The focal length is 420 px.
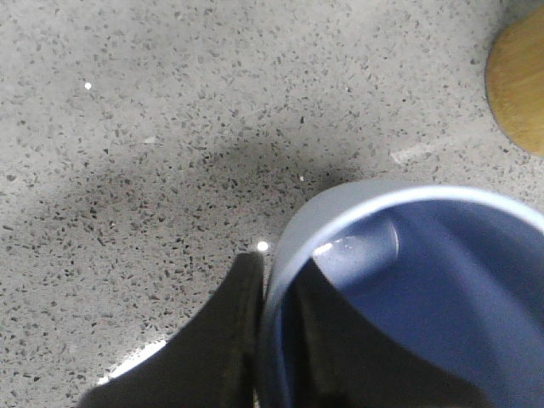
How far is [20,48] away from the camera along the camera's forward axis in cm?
18.5

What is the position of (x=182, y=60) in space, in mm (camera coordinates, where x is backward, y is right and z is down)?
(-197, -43, -59)

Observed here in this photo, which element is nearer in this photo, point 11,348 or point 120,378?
point 120,378

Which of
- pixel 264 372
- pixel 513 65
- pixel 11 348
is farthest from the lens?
pixel 513 65

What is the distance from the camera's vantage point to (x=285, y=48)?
206 millimetres

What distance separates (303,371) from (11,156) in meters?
0.164

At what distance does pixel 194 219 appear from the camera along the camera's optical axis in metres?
0.194

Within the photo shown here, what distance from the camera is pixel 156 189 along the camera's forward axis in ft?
0.630

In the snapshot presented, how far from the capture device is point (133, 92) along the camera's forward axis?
19.2 centimetres

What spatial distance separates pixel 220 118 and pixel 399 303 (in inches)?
4.50

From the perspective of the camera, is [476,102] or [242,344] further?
[476,102]

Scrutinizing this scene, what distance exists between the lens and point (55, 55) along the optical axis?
0.187 meters

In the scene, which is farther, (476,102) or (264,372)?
(476,102)

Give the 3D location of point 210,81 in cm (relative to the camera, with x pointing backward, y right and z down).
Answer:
(-19.9, -3.0, -4.9)

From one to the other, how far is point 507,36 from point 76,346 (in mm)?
255

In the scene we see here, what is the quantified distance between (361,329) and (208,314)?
0.100ft

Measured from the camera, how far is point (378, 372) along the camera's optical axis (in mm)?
66

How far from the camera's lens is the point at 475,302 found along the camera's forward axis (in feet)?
0.454

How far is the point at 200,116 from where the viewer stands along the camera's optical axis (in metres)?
0.197

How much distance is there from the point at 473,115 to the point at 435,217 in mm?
96

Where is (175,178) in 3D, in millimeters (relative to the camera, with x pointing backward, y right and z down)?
(-194, -45, -3)

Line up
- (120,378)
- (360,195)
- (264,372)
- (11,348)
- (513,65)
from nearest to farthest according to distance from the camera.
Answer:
(120,378) → (264,372) → (360,195) → (11,348) → (513,65)

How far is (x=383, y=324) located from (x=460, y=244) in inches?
1.86
